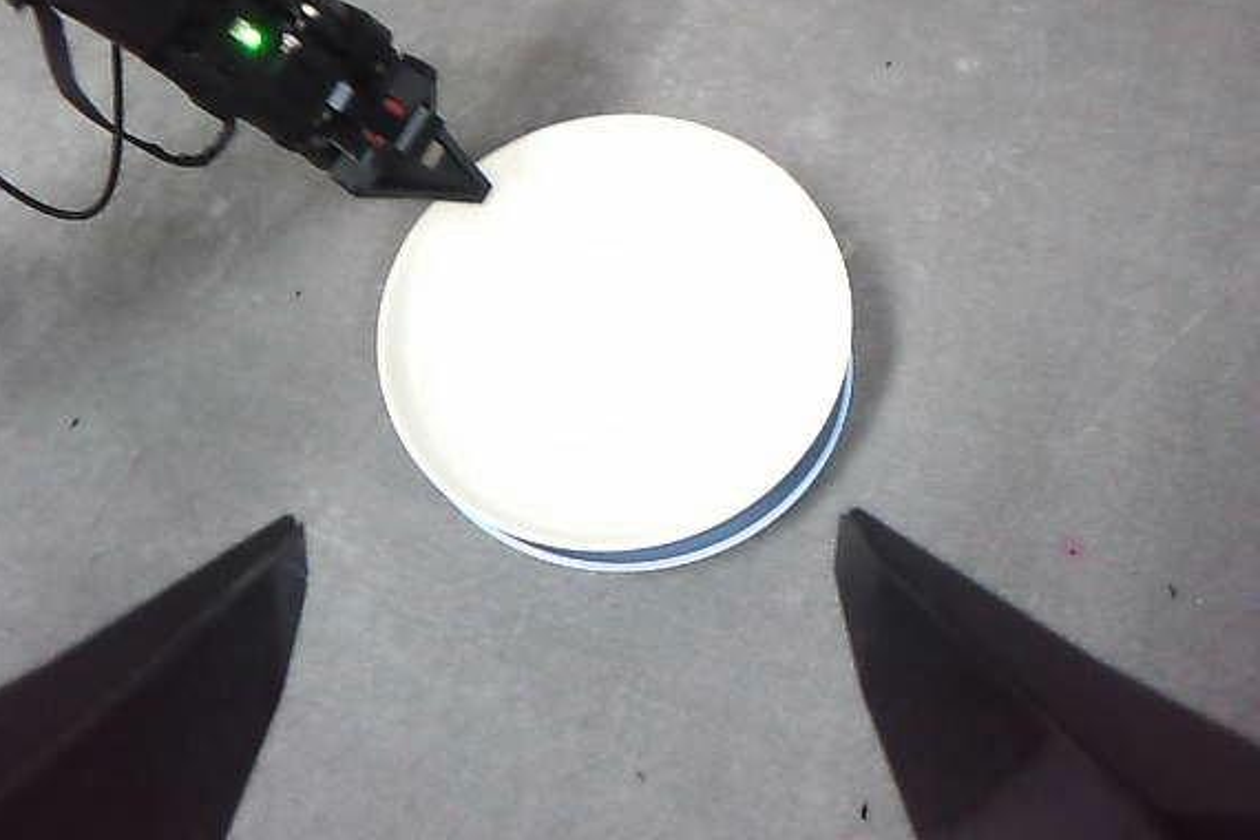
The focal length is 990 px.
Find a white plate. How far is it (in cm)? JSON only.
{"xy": [613, 343], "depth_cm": 43.2}
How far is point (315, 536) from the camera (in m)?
0.44
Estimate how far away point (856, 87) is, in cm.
54.4
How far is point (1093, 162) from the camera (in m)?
0.50
